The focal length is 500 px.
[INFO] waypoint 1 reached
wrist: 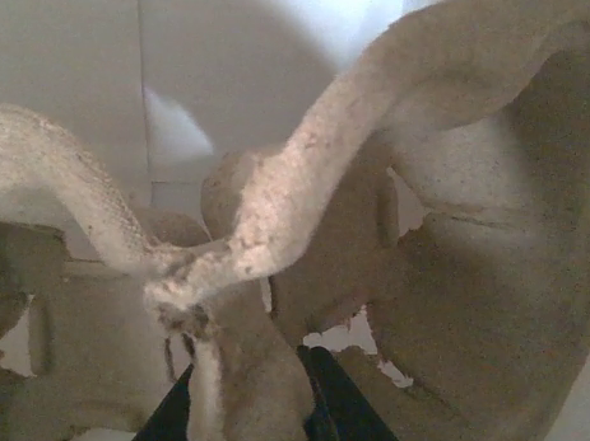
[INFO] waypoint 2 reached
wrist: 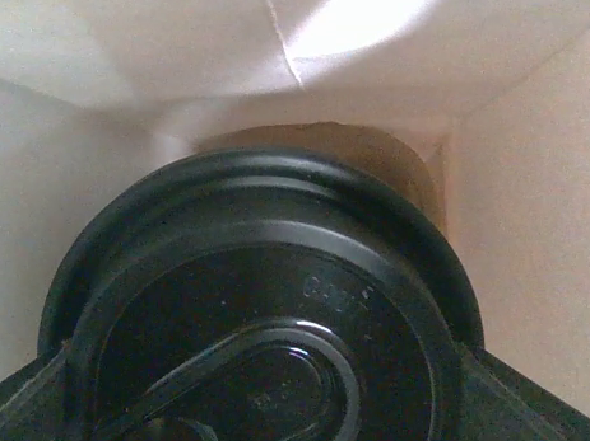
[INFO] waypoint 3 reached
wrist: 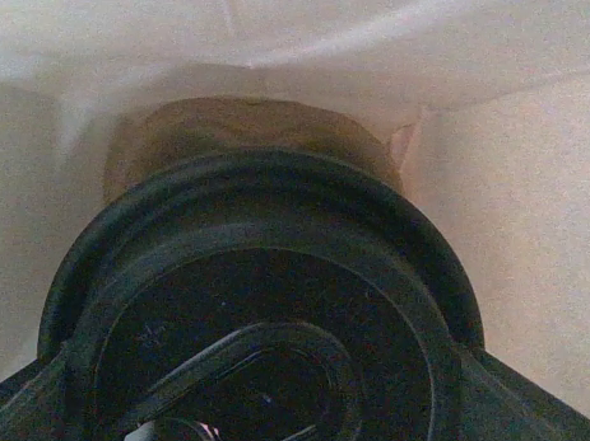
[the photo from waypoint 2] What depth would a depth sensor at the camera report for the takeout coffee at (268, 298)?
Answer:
From where the picture was taken, the takeout coffee at (268, 298) is about 8.9 centimeters away.
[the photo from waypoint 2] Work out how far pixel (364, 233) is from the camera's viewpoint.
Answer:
In camera coordinates, pixel (364, 233) has a depth of 9.2 centimeters.
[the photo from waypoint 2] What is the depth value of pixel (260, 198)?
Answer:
Along the camera's viewing axis, pixel (260, 198) is 9.2 centimeters out.
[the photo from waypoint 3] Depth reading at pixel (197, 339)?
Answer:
Measured from the camera, pixel (197, 339) is 8.9 centimeters away.
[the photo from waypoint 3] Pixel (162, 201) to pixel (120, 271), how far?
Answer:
The Euclidean distance from pixel (162, 201) to pixel (120, 271) measures 1.8 centimeters.
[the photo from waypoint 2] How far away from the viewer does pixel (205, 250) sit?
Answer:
The camera is separated from pixel (205, 250) by 8.4 centimeters.
